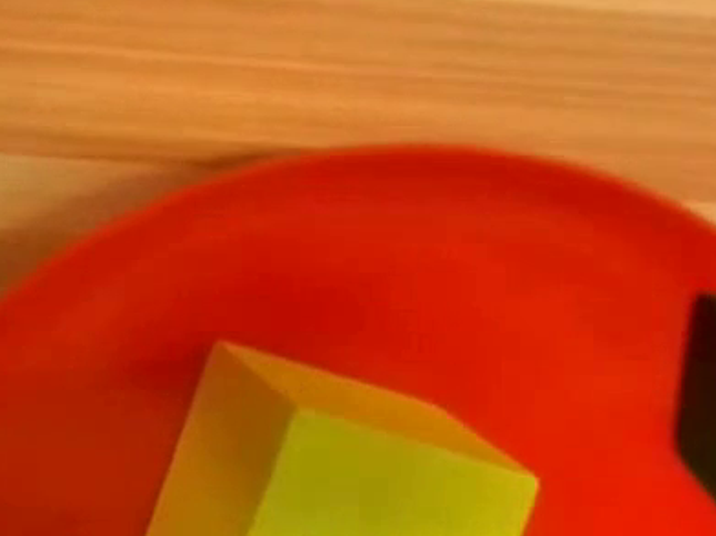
**Taking 17 centimeters as the threshold, is point 347,399 beyond it from the camera?**
Yes

**How far from the camera would you say the plate near 480,262 is?**
25.0 centimeters

**Compute the depth of the block near 379,513 in camera coordinates.**
20.4 centimeters

**I'd like the distance from the camera to point 176,507.**
23.5 centimeters

**Work out whether point 134,105 or point 262,427 is the more distant one.**
Point 134,105

**please estimate depth for point 317,110**
24.5 centimeters

**Is point 365,171 set back farther from the camera than point 281,480?**
Yes

